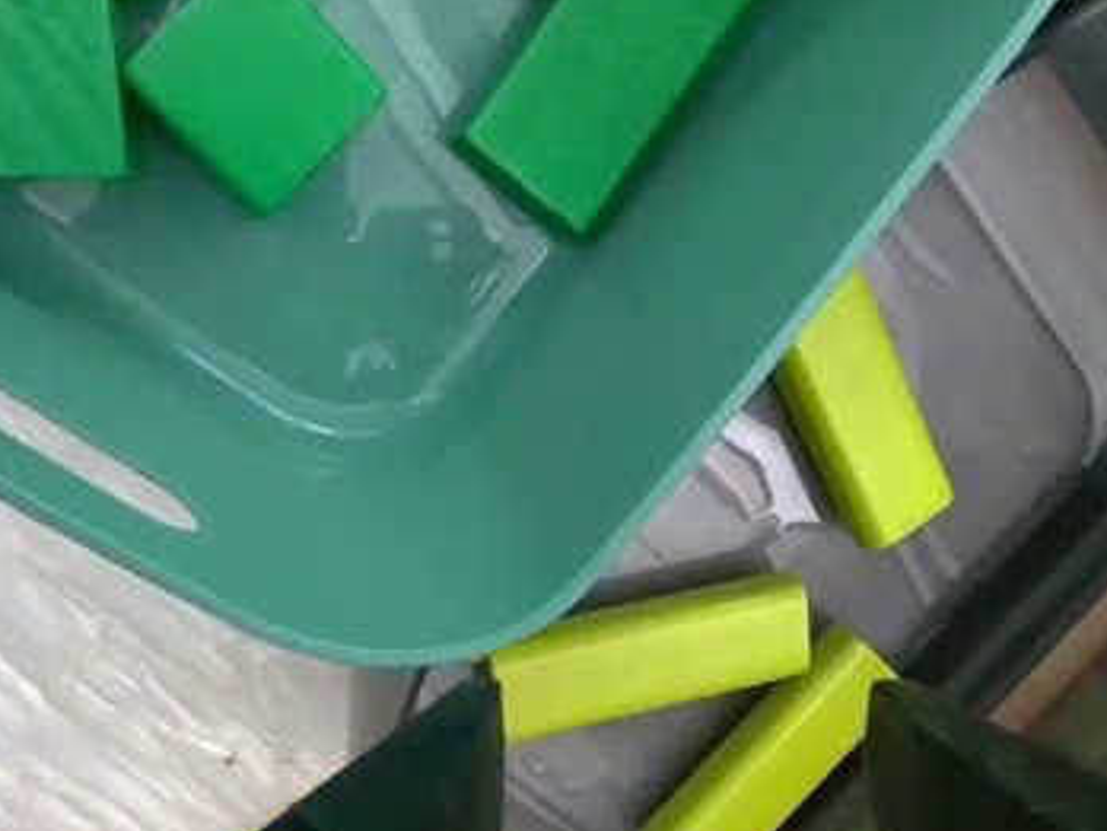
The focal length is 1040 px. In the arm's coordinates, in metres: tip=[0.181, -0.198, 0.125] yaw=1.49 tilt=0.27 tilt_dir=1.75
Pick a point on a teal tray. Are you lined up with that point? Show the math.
Teal tray: at (405, 390)
Where the gripper would land: (557, 584)
Offset right in the image ≈ -0.014 m
Offset up in the image ≈ 0.020 m
Image right, in the arm's axes = (cos(yaw), sin(yaw)) = (cos(1.49), sin(1.49)) = (0.081, 0.997)
Image up, in the arm's axes = (-sin(yaw), cos(yaw)) = (-0.997, 0.081)
Move = offset right × image right + offset up × image up = -0.014 × (0.081, 0.997) + 0.020 × (-0.997, 0.081) = (-0.021, -0.012) m
Target = tip + move = (0.181, -0.198) + (-0.021, -0.012) = (0.160, -0.210) m
Length of the move = √((-0.021)² + (-0.012)²) = 0.024 m
Lined up (within 0.02 m)? 0.024 ≥ 0.02, so no
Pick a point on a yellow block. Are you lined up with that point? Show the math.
Yellow block: at (780, 752)
Where the gripper would land: (557, 584)
Offset right in the image ≈ 0.074 m
Offset up in the image ≈ -0.073 m
Image right, in the arm's axes = (cos(yaw), sin(yaw)) = (cos(1.49), sin(1.49)) = (0.081, 0.997)
Image up, in the arm's axes = (-sin(yaw), cos(yaw)) = (-0.997, 0.081)
Move = offset right × image right + offset up × image up = 0.074 × (0.081, 0.997) + (-0.073) × (-0.997, 0.081) = (0.079, 0.068) m
Target = tip + move = (0.181, -0.198) + (0.079, 0.068) = (0.260, -0.130) m
Length of the move = √(0.079² + 0.068²) = 0.104 m
Lined up (within 0.02 m)? 0.104 ≥ 0.02, so no
